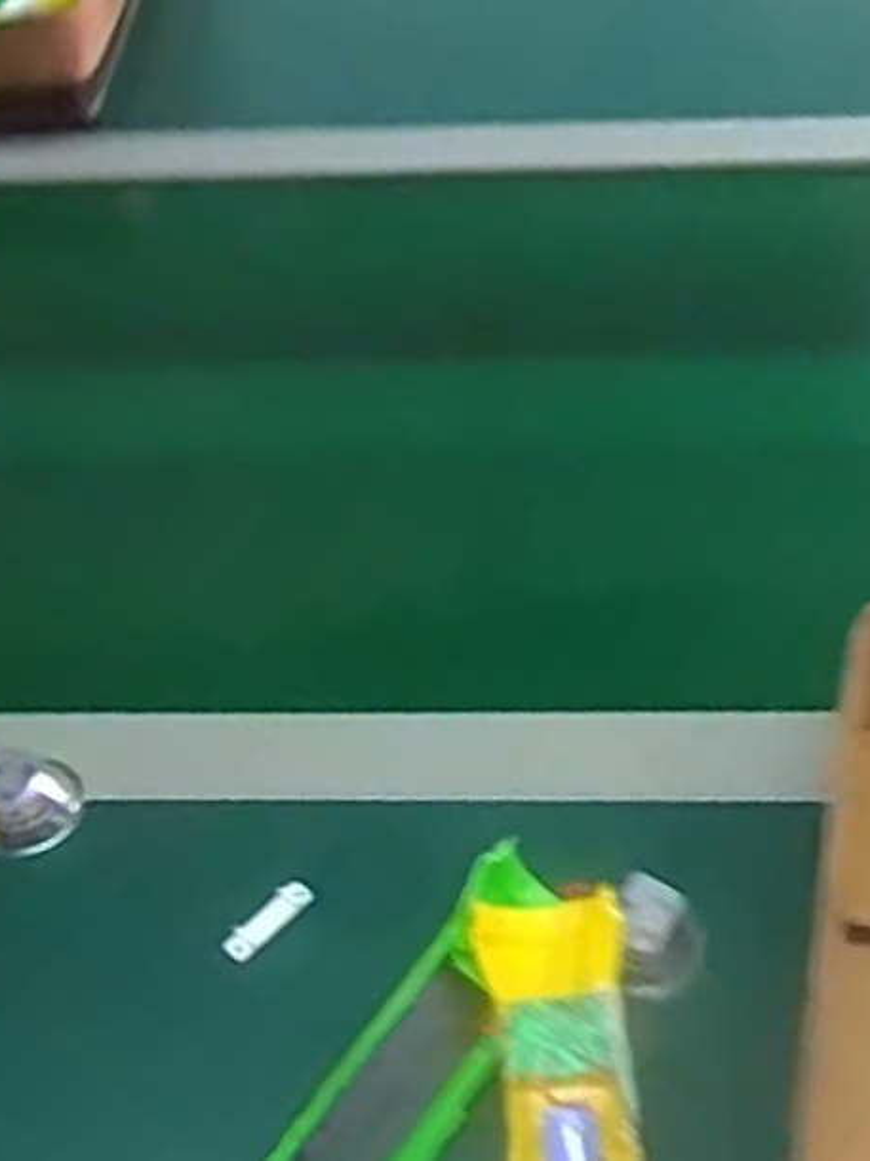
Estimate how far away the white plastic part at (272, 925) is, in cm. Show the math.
Opposite edges: (227, 957), (307, 884)
Physical size ≈ 4.2 cm
Apparent size = √((307 - 227)² + (957 - 884)²) = 108 px
Focal length ≈ 1330 px
Distance from the camera = focal length × physical size / apparent size = 1330 × 4.2 / 108 = 51.7 cm
